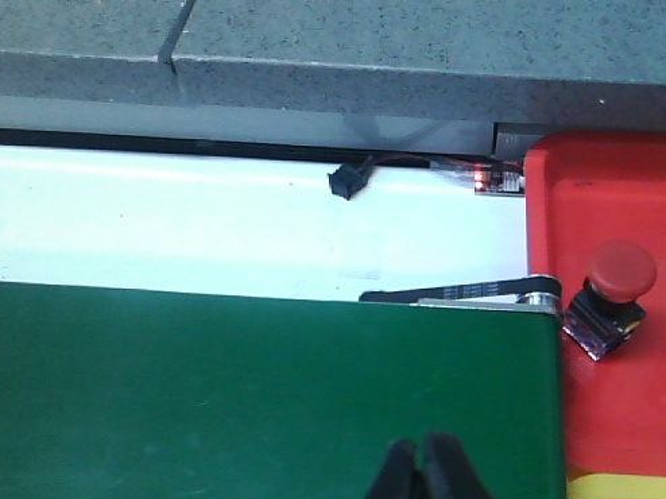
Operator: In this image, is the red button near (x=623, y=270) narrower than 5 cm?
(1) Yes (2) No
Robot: 1
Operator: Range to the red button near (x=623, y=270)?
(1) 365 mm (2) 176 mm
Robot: 1
